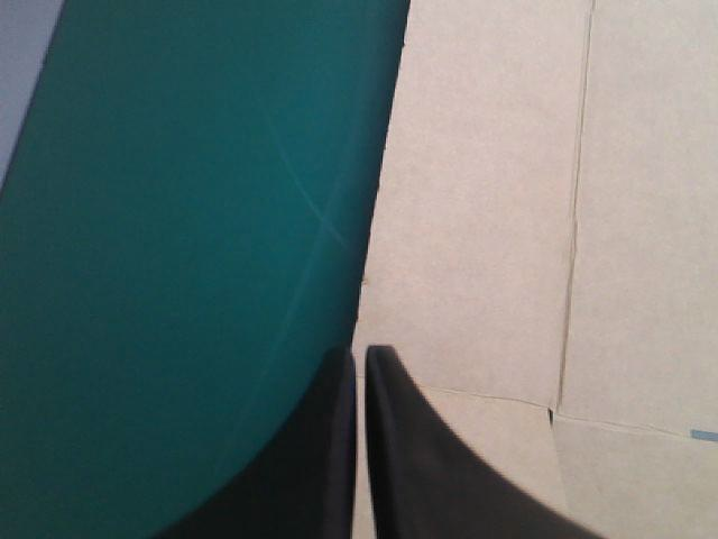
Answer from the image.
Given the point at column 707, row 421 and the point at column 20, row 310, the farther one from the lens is the point at column 20, row 310.
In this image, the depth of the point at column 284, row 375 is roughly 26.8 cm.
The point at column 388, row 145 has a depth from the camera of 29.4 cm.
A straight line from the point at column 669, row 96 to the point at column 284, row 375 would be 24.1 cm long.
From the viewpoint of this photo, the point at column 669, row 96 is 28.8 cm away.
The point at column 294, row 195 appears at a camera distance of 29.2 cm.
